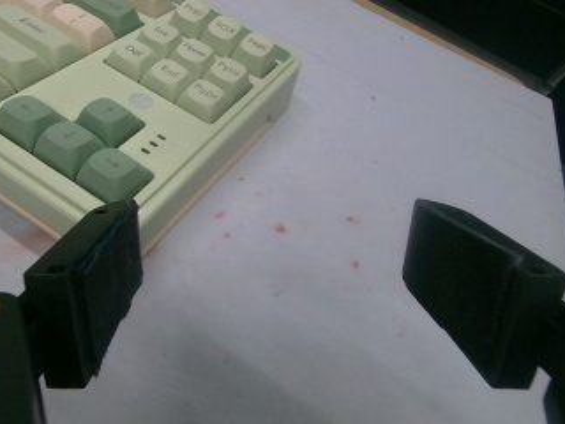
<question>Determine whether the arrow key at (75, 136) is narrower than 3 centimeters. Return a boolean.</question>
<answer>true</answer>
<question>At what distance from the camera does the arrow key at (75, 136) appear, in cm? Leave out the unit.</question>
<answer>13.1</answer>
